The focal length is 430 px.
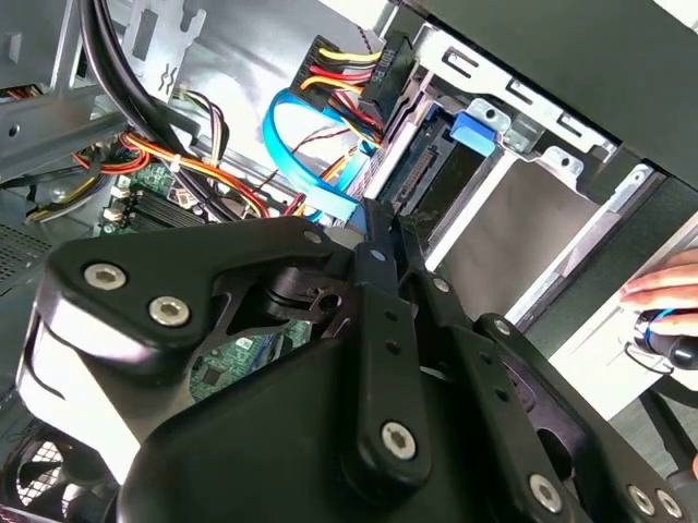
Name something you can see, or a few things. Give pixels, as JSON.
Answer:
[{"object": "blue data cable", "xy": [292, 168]}]

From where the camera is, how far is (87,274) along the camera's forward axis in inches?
2.69

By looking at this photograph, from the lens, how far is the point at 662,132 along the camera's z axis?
14.4 centimetres

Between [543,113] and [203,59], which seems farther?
[203,59]

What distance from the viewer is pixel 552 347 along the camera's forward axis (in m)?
0.187

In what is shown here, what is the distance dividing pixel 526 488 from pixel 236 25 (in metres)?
0.310

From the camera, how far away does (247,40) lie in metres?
0.291

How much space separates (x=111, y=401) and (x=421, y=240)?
144 millimetres

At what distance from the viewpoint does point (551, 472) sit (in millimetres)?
69

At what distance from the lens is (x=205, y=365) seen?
406 mm

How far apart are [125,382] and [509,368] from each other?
0.086 metres

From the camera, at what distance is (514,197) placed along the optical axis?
0.274m

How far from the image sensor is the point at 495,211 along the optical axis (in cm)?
29.3

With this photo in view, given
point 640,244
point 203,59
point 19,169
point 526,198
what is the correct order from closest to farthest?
point 640,244
point 19,169
point 526,198
point 203,59

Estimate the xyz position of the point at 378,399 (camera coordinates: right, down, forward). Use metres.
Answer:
(0.005, 0.022, 0.069)

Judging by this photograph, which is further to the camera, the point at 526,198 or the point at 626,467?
the point at 526,198

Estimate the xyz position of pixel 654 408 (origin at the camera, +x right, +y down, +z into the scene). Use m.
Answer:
(0.598, 0.291, 0.830)
